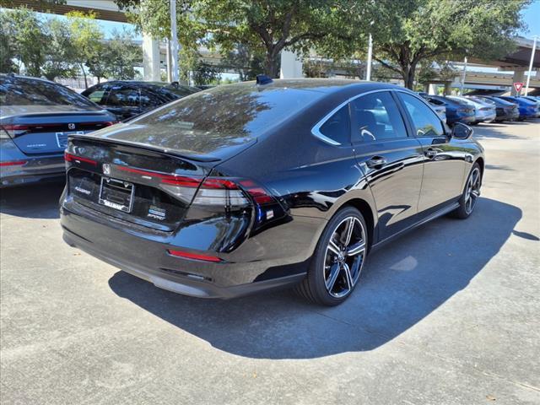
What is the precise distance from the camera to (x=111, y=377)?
8.47 feet

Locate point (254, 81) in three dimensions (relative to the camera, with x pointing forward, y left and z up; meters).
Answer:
(4.38, 0.15, 1.18)

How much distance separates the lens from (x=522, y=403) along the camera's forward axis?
2.45 meters

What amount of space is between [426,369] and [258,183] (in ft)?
4.98

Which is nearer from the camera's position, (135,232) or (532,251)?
(135,232)

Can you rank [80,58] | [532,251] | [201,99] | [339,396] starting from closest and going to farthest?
[339,396], [201,99], [532,251], [80,58]

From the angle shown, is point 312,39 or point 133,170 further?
point 312,39

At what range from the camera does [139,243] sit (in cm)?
282

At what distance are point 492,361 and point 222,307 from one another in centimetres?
187

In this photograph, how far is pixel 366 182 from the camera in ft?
11.4

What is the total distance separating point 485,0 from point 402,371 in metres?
24.9

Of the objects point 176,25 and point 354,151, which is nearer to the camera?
point 354,151

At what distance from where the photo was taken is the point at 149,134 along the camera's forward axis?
10.5 ft

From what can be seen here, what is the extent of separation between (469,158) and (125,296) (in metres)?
4.27

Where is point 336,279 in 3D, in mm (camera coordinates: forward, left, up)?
(3482, -514, -599)

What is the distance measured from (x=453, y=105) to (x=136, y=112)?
15.6m

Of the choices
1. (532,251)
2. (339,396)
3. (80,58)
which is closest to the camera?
(339,396)

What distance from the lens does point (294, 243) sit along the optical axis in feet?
9.59

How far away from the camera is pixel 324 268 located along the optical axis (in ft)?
10.6

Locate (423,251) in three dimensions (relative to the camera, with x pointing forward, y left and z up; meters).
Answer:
(4.67, -1.60, -0.50)

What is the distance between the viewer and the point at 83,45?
35.2 m

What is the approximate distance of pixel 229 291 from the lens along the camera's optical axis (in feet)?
8.90

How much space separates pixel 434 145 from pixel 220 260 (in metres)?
2.96
